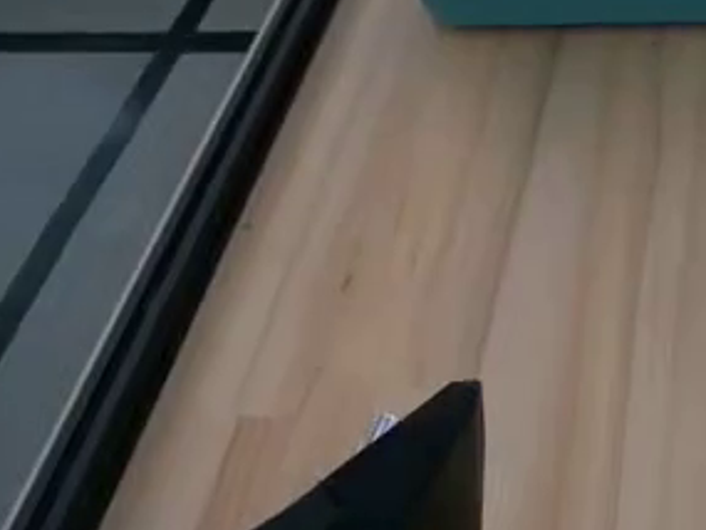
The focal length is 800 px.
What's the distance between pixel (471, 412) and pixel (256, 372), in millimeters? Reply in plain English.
Roughly 249mm in a straight line.
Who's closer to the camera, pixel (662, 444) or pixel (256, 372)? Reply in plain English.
Pixel (662, 444).
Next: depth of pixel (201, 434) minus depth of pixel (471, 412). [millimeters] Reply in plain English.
Pixel (201, 434) is 234mm farther back.
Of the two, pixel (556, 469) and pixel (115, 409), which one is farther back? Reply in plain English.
Pixel (115, 409) is farther.
